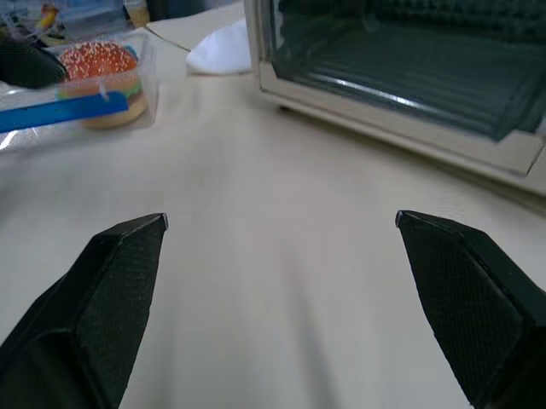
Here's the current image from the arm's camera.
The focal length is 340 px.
> What's the spatial distance between the surface at (436,139) and the surface at (303,102)?
About 12.3cm
> Q: distance between the surface at (26,54) and the surface at (342,284)?
About 23.6cm
> When you look at this picture and think about how far things are from the camera, which would you say is nearer, the surface at (155,240) or the surface at (26,54)?
The surface at (155,240)
> Which of these is closer to the viewer: the surface at (342,284) or the surface at (121,331)?
The surface at (121,331)
> What's the camera's distance to the surface at (509,269)?
About 6.5cm
> Looking at this photo, is the surface at (436,139) farther from the camera than the surface at (303,102)? True or false?
False
> Distance of the surface at (155,240) relative to the surface at (121,331)?
About 2.8cm
